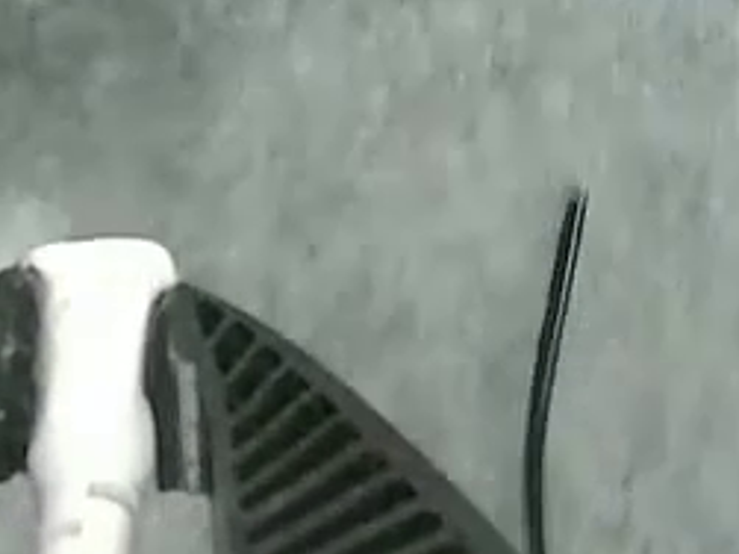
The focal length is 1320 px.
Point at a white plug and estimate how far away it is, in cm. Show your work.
Position in the image: (89, 455)
Opposite edges: (30, 463), (151, 461)
Apparent size = sqrt((151 - 30)^2 + (463 - 461)^2) = 121 px
True size: about 1.1 cm
Distance from the camera = focal length * true size / apparent size = 1320 * 1.1 / 121 = 12.0 cm
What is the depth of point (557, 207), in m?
0.32
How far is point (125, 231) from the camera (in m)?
0.29
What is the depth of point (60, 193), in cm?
28.4
